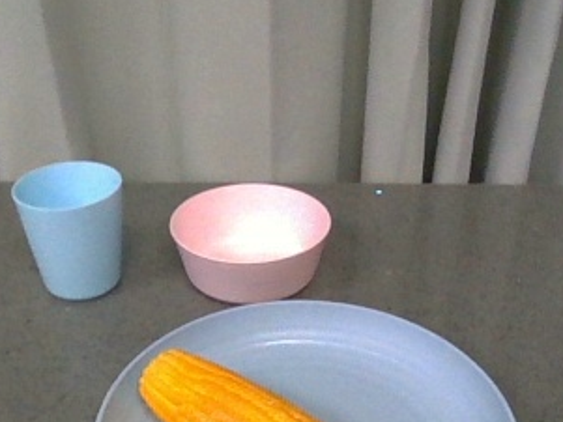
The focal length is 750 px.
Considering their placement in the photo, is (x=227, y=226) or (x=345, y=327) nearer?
(x=345, y=327)

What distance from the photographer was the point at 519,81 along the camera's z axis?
26.60 inches

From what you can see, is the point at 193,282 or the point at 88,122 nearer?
the point at 193,282

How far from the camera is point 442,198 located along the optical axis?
0.72 metres

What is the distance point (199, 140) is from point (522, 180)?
1.027 ft

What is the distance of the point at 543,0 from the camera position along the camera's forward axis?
2.077 feet

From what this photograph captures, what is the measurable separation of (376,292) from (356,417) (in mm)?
150

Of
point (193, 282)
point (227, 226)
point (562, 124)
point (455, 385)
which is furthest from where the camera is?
point (562, 124)

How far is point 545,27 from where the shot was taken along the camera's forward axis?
64.3 centimetres

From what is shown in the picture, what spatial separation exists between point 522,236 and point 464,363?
0.25m

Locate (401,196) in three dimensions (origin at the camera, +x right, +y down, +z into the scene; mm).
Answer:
(114, -12, 723)

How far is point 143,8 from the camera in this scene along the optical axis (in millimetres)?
680

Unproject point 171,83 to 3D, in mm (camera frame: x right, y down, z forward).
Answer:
(-103, -117, 706)

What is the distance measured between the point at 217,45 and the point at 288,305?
27.8cm

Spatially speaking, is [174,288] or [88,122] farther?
[88,122]

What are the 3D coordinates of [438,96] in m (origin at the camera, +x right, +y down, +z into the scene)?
(0.143, -0.103, 0.701)

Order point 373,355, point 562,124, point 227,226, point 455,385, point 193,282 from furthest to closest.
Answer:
point 562,124, point 227,226, point 193,282, point 373,355, point 455,385

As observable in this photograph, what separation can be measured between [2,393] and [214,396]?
6.30 inches

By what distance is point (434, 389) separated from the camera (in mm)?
443

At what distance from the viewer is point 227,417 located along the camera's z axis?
37.5 centimetres

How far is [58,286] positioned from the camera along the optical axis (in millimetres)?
548

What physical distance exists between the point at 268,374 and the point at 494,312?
0.608 feet

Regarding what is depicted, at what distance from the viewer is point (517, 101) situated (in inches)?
27.04
